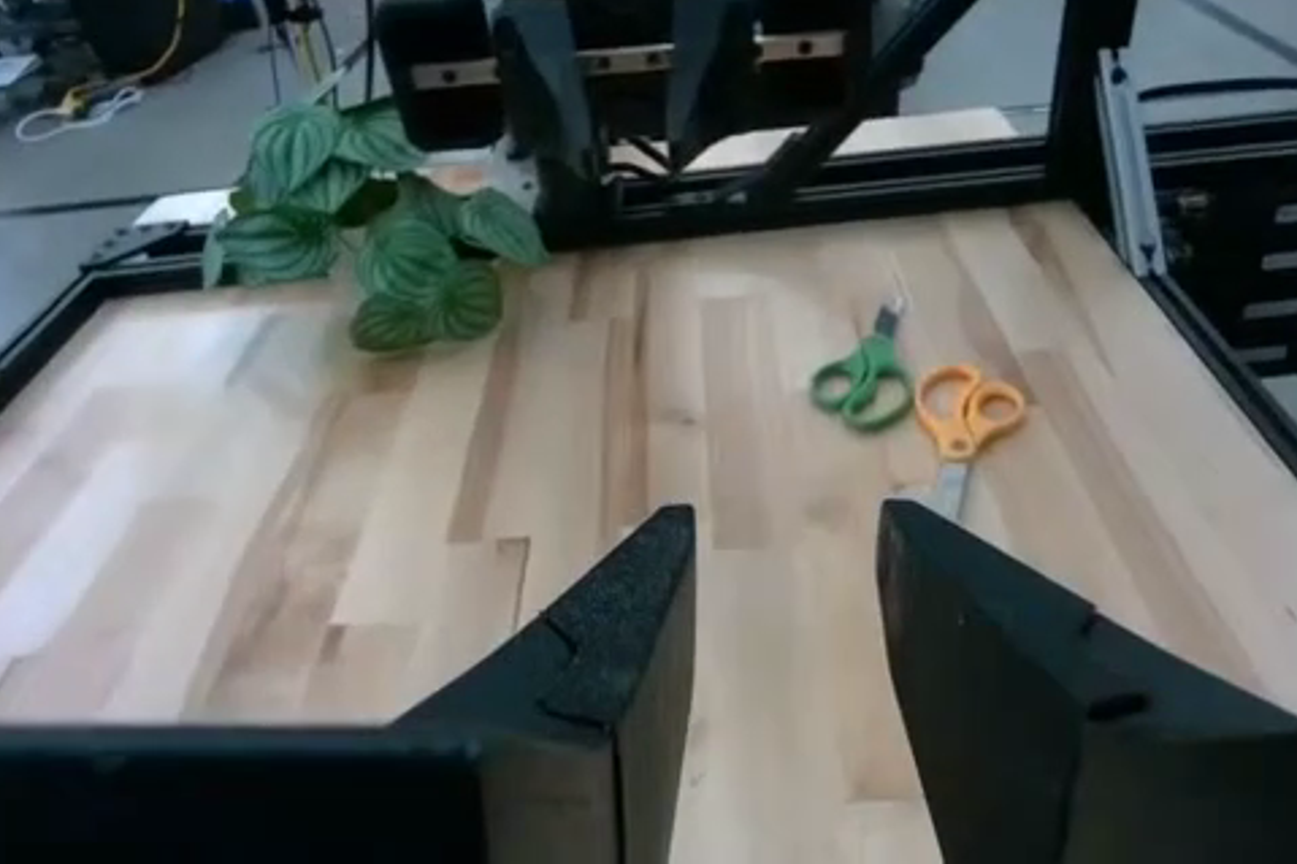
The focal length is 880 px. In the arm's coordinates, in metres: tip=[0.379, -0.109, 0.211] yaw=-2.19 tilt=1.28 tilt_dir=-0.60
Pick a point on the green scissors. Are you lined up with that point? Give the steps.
Green scissors: pixel (851, 377)
Where the gripper would land if lowered vertically: below the image
Gap right in the image ~ 0.052 m
Gap up in the image ~ 0.321 m
Image right, in the arm's axes = (cos(yaw), sin(yaw)) = (cos(-2.19), sin(-2.19)) = (-0.580, -0.814)
Image up, in the arm's axes = (-sin(yaw), cos(yaw)) = (0.814, -0.580)
Move = gap right * image right + gap up * image up = 0.052 * (-0.580, -0.814) + 0.321 * (0.814, -0.580) = (0.231, -0.229) m
New position = tip + move = (0.379, -0.109) + (0.231, -0.229) = (0.610, -0.338) m
Length of the move = sqrt(0.231**2 + (-0.229)**2) = 0.325 m
Lined up (within 0.02 m)? 0.325 >= 0.02, so no
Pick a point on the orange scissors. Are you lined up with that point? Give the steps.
Orange scissors: pixel (989, 407)
Where the gripper would land if lowered vertically: below the image
Gap right in the image ~ 0.120 m
Gap up in the image ~ 0.286 m
Image right, in the arm's axes = (cos(yaw), sin(yaw)) = (cos(-2.19), sin(-2.19)) = (-0.580, -0.814)
Image up, in the arm's axes = (-sin(yaw), cos(yaw)) = (0.814, -0.580)
Move = gap right * image right + gap up * image up = 0.120 * (-0.580, -0.814) + 0.286 * (0.814, -0.580) = (0.163, -0.264) m
New position = tip + move = (0.379, -0.109) + (0.163, -0.264) = (0.542, -0.373) m
Length of the move = sqrt(0.163**2 + (-0.264)**2) = 0.310 m
Lined up (within 0.02 m)? 0.310 >= 0.02, so no
